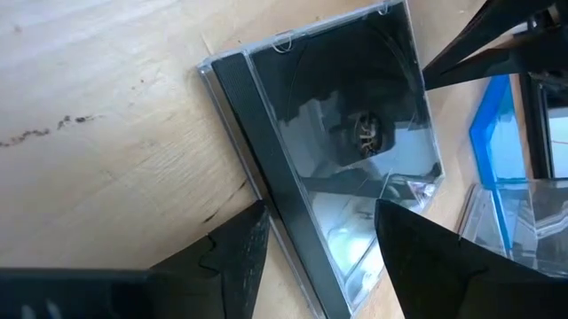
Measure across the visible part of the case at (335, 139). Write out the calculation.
Actual size ≈ 12.1 cm
Opposite edges: (300, 29), (379, 274)
Apparent size = √((379 − 300)² + (274 − 29)²) = 257 px
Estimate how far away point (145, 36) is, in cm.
7.8
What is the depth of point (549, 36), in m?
0.151
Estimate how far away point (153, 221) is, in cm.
8.0
